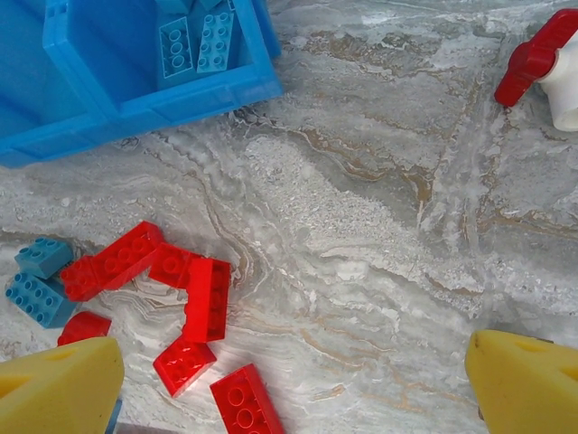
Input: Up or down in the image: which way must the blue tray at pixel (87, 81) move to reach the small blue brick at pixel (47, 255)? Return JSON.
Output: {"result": "down"}
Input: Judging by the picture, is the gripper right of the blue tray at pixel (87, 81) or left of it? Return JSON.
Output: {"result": "right"}
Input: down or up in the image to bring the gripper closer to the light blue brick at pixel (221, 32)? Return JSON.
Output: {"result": "up"}
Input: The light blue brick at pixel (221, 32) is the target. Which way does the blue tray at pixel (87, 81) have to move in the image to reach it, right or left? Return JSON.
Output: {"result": "right"}
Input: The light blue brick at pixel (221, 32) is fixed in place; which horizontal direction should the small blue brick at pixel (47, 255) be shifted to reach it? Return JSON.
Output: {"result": "right"}
